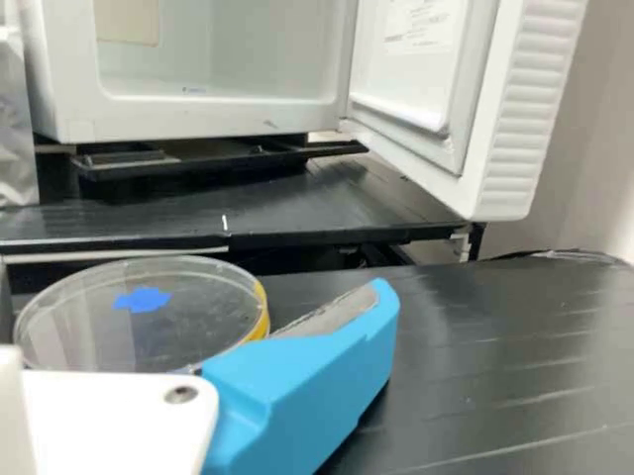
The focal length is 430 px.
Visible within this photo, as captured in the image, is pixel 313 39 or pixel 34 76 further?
pixel 313 39

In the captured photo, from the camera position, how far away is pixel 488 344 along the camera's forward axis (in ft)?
0.609

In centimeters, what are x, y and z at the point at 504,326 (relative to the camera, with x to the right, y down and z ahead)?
(8.4, 4.1, 20.0)

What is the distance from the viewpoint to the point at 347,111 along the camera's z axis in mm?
527

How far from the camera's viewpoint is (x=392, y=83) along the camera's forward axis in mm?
372

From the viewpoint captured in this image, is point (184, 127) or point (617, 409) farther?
point (184, 127)

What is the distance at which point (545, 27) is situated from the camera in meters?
0.210

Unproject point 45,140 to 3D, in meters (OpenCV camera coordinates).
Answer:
(-0.234, -0.083, 0.371)

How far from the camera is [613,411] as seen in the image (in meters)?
0.154

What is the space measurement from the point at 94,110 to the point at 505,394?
340 millimetres

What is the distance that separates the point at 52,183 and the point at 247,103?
188 mm

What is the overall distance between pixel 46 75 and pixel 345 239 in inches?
9.73

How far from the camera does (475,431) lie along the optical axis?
0.141 metres

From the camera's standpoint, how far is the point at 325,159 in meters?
0.523

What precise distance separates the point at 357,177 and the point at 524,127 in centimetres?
24.0

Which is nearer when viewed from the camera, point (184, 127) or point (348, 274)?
point (348, 274)

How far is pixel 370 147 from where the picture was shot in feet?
1.424

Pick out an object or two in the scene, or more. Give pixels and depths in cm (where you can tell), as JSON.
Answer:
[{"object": "raised black shelf", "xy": [326, 209], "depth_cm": 35.7}, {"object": "marked round dish", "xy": [140, 317]}]
